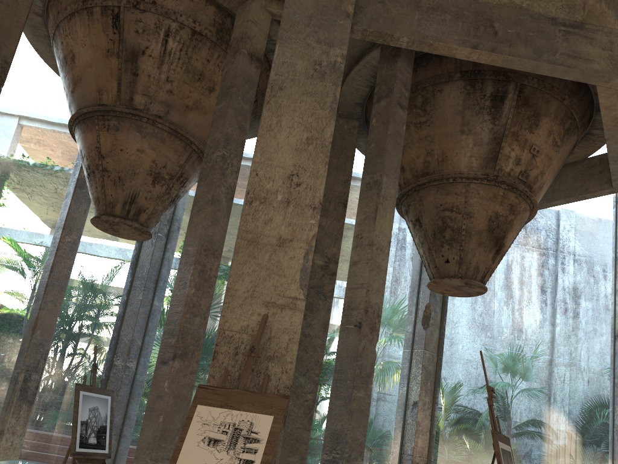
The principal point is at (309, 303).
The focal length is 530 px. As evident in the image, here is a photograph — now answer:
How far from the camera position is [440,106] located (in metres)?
6.90

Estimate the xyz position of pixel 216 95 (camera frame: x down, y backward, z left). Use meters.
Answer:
(-2.78, -7.08, 1.24)

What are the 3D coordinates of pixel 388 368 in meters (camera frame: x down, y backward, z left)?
(5.18, -42.71, -6.44)

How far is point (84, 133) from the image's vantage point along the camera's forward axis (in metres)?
6.94

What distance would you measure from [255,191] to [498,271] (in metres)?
49.3

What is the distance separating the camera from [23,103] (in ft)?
69.6

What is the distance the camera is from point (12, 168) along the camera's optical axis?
130 ft

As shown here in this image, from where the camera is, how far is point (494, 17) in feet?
19.6

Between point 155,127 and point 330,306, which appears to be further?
point 330,306

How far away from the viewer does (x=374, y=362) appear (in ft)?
18.7

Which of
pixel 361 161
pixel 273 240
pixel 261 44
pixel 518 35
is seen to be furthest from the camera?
pixel 361 161

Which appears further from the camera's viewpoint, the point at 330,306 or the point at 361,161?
the point at 361,161

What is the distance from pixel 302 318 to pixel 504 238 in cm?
423

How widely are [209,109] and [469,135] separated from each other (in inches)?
135

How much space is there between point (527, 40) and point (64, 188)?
4246 centimetres

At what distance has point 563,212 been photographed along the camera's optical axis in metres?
50.6

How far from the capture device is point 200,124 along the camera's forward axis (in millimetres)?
7106

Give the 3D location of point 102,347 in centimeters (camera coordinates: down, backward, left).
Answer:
(344, -4157, 1620)

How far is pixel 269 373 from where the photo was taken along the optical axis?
3.97 metres

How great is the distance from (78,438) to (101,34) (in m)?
5.11

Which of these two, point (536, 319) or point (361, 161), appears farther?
point (536, 319)

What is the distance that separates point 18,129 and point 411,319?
108ft

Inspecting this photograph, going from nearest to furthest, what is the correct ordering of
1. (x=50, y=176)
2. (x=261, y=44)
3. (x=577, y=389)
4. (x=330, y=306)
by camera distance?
1. (x=261, y=44)
2. (x=330, y=306)
3. (x=50, y=176)
4. (x=577, y=389)
